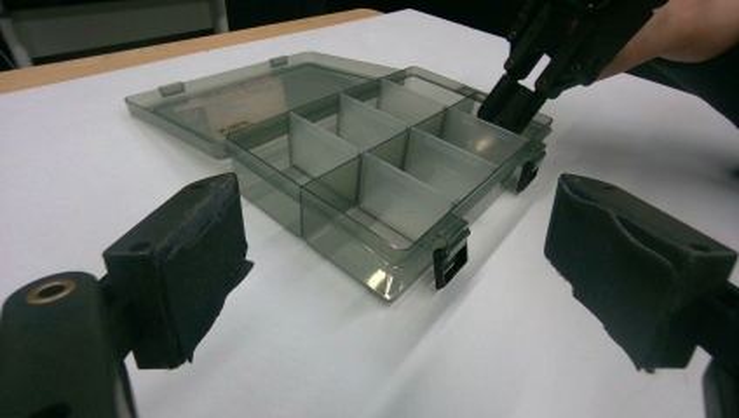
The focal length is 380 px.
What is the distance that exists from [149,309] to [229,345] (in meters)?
0.107

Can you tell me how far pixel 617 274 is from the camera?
7.6 centimetres

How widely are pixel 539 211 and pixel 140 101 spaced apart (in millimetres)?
324

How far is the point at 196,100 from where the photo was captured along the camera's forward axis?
0.327m

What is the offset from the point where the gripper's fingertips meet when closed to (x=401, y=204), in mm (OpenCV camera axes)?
(9, -9, 103)

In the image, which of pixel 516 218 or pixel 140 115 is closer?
pixel 516 218

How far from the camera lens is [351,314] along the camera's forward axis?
0.596 feet

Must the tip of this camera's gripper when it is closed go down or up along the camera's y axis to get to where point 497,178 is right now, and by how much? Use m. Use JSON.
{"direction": "up", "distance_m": 0.024}

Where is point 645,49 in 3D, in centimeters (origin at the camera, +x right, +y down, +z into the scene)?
(18.6, -10.6, 25.0)

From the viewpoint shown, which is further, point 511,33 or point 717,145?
point 717,145

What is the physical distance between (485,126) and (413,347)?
0.163m

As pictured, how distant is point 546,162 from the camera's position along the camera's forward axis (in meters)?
0.316

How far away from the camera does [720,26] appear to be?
0.836 ft

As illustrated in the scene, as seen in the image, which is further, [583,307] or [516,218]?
[516,218]

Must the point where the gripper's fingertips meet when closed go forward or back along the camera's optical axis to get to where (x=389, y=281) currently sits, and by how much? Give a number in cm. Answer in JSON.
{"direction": "forward", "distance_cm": 6.2}

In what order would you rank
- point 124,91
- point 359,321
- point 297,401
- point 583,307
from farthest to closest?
1. point 124,91
2. point 583,307
3. point 359,321
4. point 297,401

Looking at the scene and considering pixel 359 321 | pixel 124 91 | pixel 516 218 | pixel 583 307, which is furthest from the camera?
pixel 124 91

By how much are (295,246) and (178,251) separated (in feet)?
0.469

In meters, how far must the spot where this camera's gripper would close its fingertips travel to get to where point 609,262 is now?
0.053

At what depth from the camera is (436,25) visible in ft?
1.999

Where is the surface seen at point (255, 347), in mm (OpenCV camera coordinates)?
(-49, 61, 163)

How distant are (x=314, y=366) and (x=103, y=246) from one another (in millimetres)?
130

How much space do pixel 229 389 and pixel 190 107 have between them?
0.815ft

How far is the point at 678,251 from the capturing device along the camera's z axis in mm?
64

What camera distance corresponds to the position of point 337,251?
196 millimetres

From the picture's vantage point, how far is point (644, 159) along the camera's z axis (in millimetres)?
338

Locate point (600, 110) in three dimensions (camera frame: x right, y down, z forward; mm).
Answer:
(259, -109, 417)
